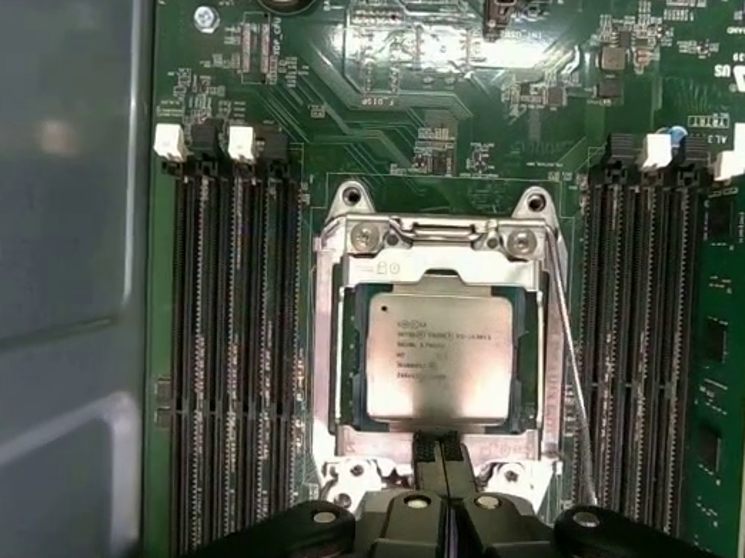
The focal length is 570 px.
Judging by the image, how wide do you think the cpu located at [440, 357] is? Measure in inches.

About 1.7in across.

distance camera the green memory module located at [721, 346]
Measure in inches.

Around 6.1in.

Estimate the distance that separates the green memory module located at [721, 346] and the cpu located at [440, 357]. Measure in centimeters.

Estimated: 7.8cm.

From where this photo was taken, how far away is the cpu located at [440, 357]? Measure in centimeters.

About 16.7cm from the camera.

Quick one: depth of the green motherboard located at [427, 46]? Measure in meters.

Roughly 0.172m.

